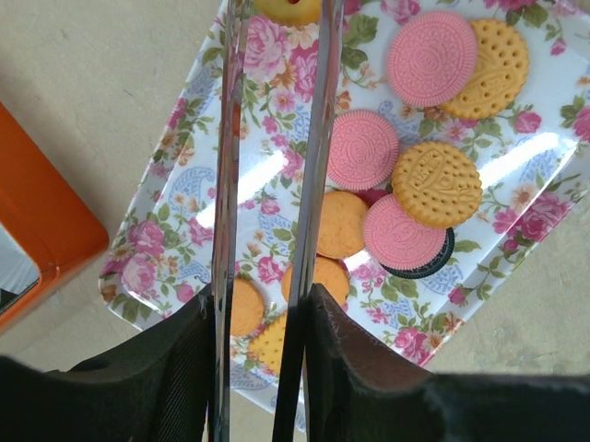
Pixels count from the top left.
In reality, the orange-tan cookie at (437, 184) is 4.6 centimeters wide.
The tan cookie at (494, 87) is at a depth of 19.7 centimeters.
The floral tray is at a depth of 21.0 centimeters.
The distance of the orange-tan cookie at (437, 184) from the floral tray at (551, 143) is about 7.0 centimeters.
